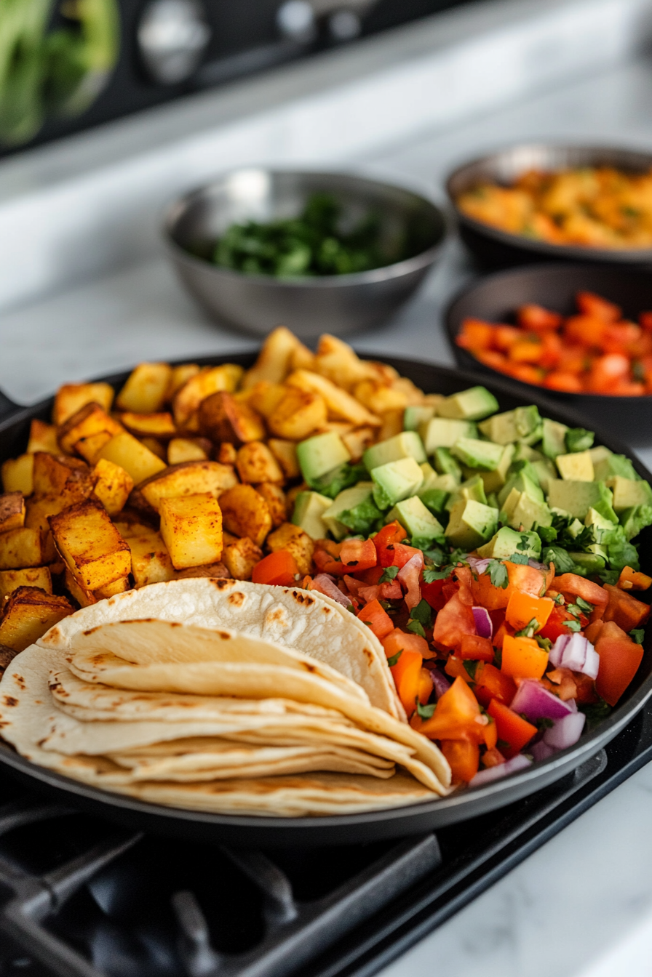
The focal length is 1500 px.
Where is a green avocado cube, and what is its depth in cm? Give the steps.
Location: (395, 449)
Opposite edges: (363, 459), (422, 443)
Apparent size = √((422 - 363)² + (459 - 443)²) = 61 px
Physical size ≈ 2.7 cm
Depth = focal length × physical size / apparent size = 1500 × 2.7 / 61 = 66.4 cm
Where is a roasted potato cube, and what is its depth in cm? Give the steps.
Location: (188, 482)
Opposite edges: (140, 491), (235, 473)
Apparent size = √((235 - 140)² + (491 - 473)²) = 97 px
Physical size ≈ 4.1 cm
Depth = focal length × physical size / apparent size = 1500 × 4.1 / 97 = 63.4 cm
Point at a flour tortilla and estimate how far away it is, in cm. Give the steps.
Location: (254, 618)
Opposite edges: (63, 618), (383, 650)
Apparent size = √((383 - 63)² + (650 - 618)²) = 322 px
Physical size ≈ 12.1 cm
Depth = focal length × physical size / apparent size = 1500 × 12.1 / 322 = 56.4 cm
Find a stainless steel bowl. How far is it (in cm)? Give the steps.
Location: (299, 293)
Opposite edges: (168, 248), (438, 254)
Apparent size = √((438 - 168)² + (254 - 248)²) = 270 px
Physical size ≈ 15.2 cm
Depth = focal length × physical size / apparent size = 1500 × 15.2 / 270 = 84.4 cm
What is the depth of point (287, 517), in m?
0.66
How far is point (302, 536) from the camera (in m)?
0.63
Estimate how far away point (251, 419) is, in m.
0.68
